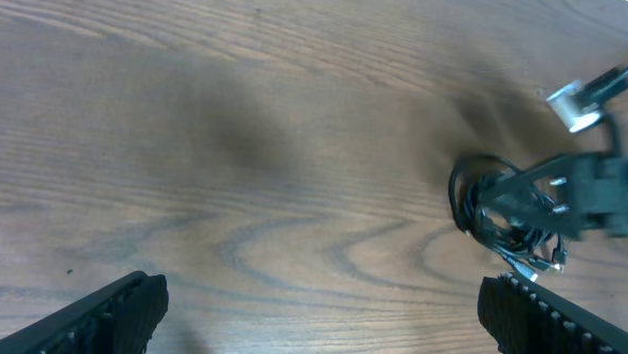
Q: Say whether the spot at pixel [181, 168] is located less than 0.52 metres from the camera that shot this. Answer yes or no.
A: yes
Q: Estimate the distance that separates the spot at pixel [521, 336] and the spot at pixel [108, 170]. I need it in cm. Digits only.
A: 34.8
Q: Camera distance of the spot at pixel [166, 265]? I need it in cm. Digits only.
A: 31.8
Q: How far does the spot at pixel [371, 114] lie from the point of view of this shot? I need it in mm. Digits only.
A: 441
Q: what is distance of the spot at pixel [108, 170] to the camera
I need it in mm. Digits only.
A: 328
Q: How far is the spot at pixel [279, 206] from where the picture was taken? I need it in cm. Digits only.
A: 36.7
